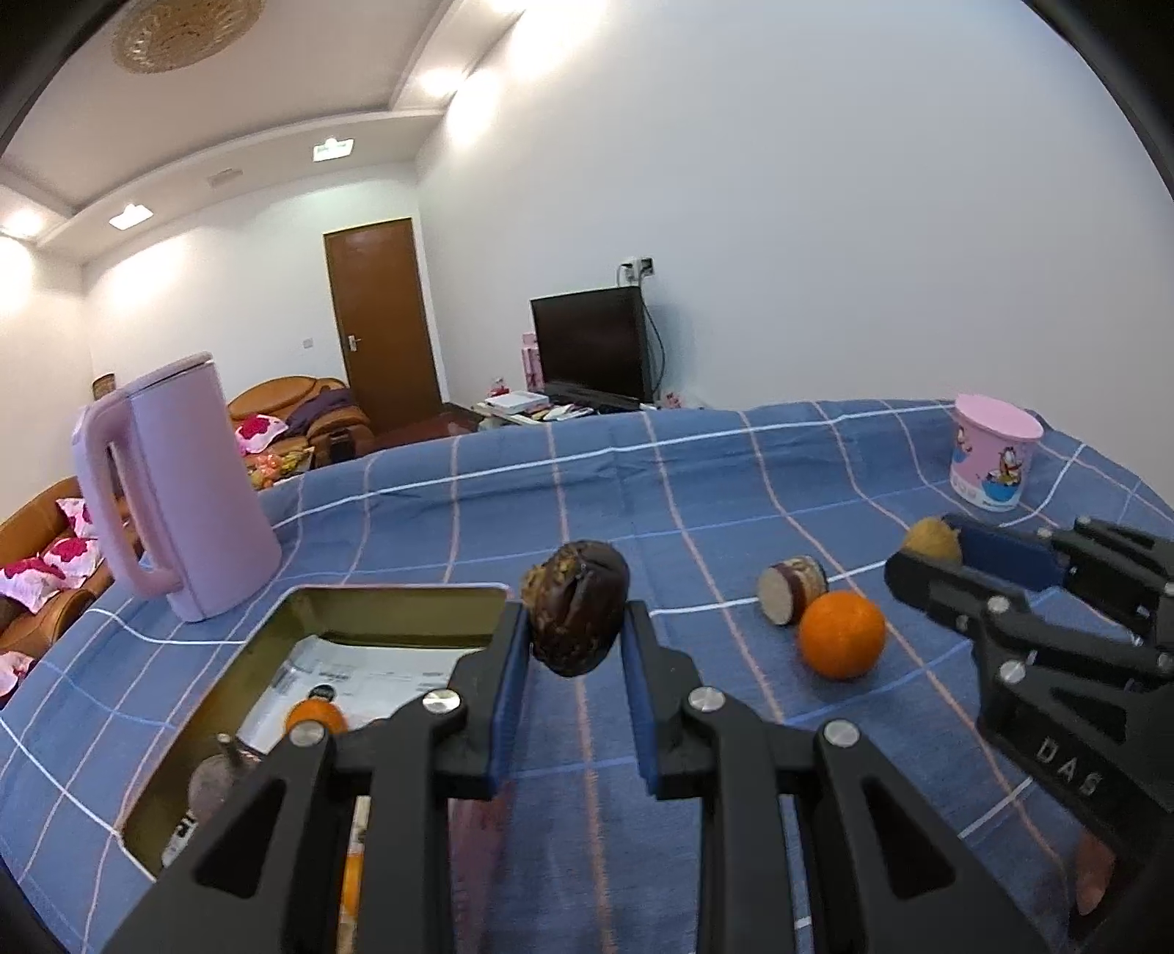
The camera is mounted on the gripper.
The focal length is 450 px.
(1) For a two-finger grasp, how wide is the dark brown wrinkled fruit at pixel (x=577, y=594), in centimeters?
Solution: 2.5 centimeters
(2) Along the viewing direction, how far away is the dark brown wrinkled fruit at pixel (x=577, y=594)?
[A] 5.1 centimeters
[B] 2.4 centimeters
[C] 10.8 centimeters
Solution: C
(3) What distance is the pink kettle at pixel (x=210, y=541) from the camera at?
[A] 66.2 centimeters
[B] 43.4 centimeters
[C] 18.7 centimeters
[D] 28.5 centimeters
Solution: D
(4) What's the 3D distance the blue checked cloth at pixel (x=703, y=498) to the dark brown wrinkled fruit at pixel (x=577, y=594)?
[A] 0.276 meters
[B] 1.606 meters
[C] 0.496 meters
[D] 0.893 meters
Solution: A
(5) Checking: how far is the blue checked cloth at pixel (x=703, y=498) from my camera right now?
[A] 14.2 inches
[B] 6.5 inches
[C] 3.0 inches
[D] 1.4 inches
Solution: A
